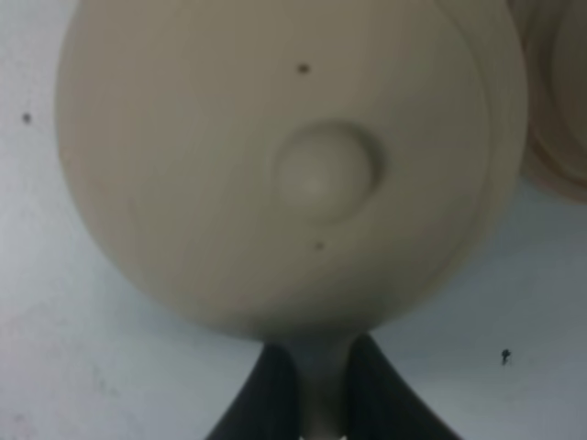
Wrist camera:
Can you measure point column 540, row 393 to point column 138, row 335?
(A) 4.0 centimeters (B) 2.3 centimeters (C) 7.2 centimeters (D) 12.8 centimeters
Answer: (D) 12.8 centimeters
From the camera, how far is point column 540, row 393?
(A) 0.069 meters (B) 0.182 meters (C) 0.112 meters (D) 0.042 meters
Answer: (B) 0.182 meters
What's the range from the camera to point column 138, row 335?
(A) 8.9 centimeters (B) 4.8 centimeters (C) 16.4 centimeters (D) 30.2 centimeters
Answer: (C) 16.4 centimeters
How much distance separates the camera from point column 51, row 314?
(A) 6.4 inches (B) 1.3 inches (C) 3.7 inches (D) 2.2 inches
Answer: (A) 6.4 inches
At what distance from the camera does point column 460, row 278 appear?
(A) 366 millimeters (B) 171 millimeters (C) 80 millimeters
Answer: (B) 171 millimeters
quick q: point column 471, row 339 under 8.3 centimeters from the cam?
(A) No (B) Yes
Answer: (A) No
